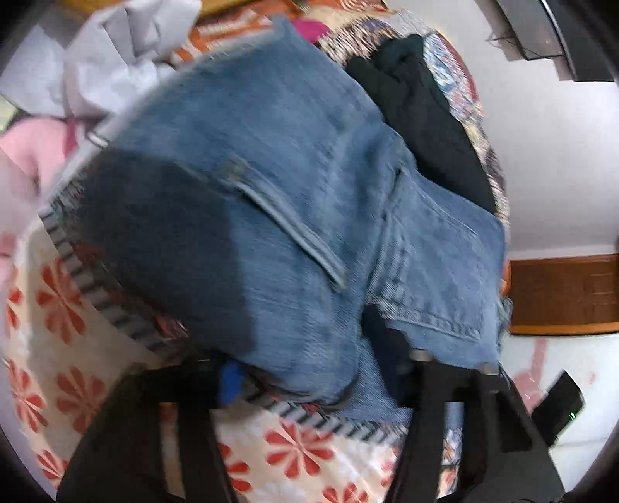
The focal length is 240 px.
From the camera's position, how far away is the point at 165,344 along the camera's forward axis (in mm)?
86

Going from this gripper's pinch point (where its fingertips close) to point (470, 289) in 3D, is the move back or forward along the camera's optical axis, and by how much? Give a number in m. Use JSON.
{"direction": "forward", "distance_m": 0.028}

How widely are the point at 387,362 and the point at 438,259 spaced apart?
0.101 metres

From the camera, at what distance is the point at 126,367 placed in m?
0.073

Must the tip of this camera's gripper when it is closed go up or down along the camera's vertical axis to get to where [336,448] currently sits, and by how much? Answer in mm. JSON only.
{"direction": "down", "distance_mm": 77}

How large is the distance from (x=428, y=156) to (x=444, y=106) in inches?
10.41

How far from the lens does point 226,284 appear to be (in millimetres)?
67

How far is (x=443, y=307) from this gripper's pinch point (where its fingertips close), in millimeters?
89

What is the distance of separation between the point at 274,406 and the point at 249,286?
0.080 metres

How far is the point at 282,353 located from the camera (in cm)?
7.5

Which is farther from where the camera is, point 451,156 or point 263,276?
point 451,156

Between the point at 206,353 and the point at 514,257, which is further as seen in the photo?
the point at 514,257

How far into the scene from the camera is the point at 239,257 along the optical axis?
7.0cm

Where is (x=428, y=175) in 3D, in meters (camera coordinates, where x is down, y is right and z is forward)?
(-0.079, 0.123, 0.218)

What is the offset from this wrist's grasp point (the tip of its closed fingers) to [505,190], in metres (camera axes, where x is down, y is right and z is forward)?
(-0.229, 0.630, 0.424)

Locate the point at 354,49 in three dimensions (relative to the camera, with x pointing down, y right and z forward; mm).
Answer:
(-220, 49, 187)

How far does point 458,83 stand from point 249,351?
2.208 feet

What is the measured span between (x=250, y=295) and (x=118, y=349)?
0.074 metres

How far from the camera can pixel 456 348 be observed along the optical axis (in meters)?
0.133

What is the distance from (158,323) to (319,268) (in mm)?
74

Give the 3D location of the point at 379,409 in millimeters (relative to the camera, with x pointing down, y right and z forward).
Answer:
(85, 37, 102)

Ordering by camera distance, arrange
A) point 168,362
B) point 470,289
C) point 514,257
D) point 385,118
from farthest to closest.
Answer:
point 514,257 > point 385,118 > point 470,289 > point 168,362

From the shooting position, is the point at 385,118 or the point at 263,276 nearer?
the point at 263,276

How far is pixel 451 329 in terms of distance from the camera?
0.444 feet

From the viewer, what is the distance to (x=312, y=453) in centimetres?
9.5

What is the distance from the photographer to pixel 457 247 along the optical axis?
0.166 m

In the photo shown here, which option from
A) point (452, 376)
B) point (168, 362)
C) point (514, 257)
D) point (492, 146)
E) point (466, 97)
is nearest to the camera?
point (452, 376)
